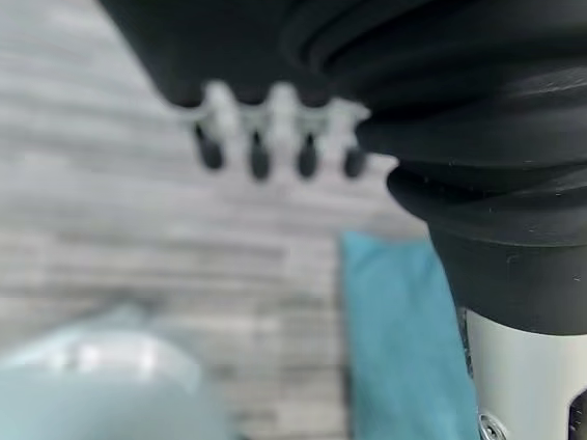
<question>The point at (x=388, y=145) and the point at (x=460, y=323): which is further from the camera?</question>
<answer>point at (x=460, y=323)</answer>
